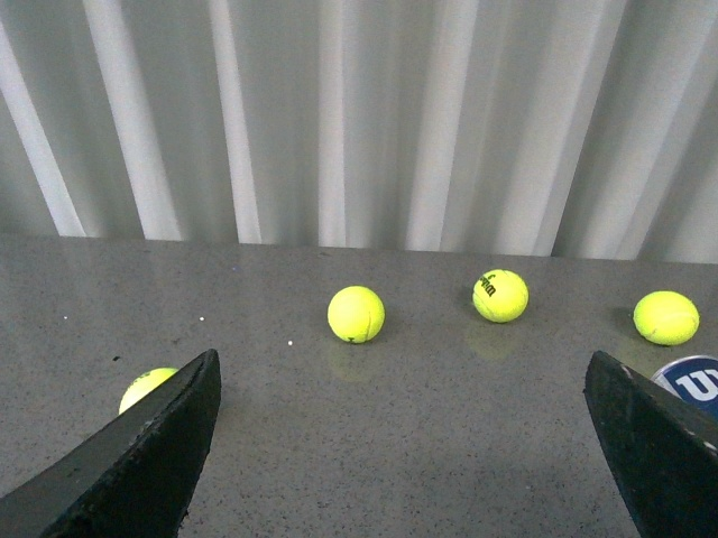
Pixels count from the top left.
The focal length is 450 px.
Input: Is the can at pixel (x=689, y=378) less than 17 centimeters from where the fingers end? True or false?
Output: false
